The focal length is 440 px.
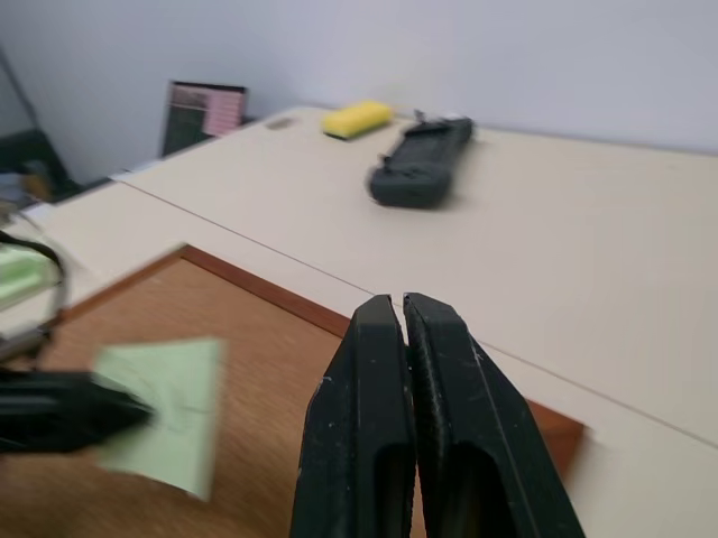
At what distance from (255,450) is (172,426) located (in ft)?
0.20

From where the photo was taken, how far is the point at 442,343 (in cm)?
7.4

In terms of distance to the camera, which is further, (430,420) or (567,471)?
(567,471)

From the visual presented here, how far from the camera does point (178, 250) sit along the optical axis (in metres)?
0.44

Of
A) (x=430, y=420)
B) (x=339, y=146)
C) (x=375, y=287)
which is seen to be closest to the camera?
(x=430, y=420)

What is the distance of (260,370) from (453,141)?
14.83 inches

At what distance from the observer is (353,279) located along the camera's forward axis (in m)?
0.38

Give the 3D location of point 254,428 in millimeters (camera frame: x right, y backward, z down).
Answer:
(-57, -252, 91)

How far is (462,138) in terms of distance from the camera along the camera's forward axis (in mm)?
555

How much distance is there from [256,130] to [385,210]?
42.4 centimetres

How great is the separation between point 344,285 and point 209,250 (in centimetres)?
16.6

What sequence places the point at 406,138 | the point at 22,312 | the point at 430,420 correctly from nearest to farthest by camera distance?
the point at 430,420
the point at 22,312
the point at 406,138

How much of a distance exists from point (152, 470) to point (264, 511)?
0.06 m

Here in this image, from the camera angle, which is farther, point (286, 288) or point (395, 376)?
point (286, 288)

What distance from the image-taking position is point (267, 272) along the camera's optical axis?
0.41m

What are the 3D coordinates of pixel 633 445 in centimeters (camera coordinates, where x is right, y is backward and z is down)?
(14.3, -22.5, 9.1)

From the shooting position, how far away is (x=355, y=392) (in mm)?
66

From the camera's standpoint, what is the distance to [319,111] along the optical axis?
838mm

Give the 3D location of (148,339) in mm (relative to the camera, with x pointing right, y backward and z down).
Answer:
(-155, -331, 52)

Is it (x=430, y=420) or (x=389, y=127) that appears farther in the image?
(x=389, y=127)

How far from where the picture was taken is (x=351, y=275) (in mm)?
384

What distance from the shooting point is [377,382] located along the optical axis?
66 millimetres

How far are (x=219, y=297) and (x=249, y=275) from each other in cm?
3.3
